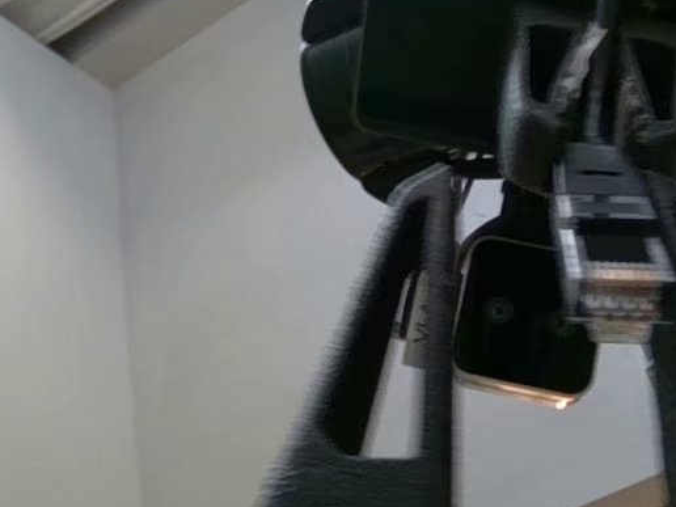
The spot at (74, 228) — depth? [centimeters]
255cm

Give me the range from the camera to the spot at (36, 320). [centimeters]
229cm

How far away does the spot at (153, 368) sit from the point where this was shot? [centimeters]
245cm

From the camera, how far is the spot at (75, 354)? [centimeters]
234cm

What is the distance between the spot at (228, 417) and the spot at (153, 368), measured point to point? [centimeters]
32cm

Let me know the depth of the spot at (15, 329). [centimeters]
222cm

